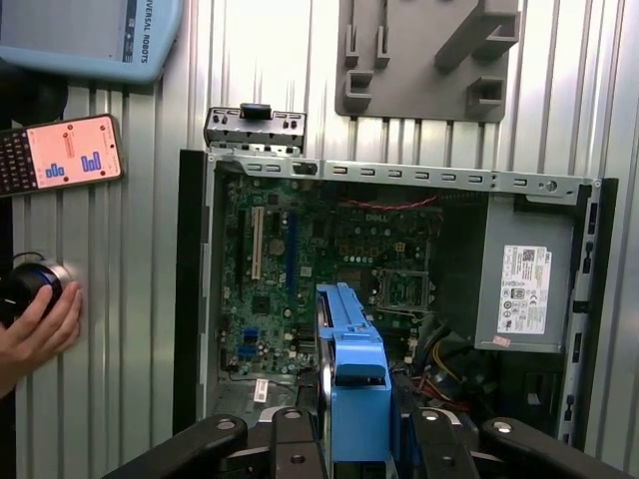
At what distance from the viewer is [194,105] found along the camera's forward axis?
476 millimetres

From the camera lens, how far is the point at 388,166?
31.5 cm

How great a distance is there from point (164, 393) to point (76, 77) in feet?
1.302

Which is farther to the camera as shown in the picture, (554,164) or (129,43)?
(554,164)

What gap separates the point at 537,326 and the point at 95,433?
54.0 cm

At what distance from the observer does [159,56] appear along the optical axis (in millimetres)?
438

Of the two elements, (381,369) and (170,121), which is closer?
(381,369)

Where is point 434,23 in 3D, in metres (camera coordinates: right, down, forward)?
(0.138, -0.263, 0.466)

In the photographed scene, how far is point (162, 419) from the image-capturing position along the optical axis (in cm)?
50.7

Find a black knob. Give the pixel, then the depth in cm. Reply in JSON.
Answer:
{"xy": [26, 285], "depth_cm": 44.4}

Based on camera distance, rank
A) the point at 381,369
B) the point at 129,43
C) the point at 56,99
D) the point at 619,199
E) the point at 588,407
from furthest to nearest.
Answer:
the point at 619,199 → the point at 56,99 → the point at 129,43 → the point at 588,407 → the point at 381,369

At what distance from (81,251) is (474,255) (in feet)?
1.495

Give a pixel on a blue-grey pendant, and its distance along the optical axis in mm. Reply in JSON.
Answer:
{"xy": [91, 34], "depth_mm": 437}

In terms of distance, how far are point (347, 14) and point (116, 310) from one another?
45.9 centimetres

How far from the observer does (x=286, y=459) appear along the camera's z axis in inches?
3.48

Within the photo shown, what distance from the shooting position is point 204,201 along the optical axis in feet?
1.043

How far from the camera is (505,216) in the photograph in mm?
336

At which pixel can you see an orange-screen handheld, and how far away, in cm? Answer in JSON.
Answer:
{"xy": [61, 156], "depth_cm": 46.4}

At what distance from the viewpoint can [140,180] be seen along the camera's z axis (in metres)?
0.481

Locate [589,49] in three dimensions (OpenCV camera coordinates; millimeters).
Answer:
(333, -241, 482)
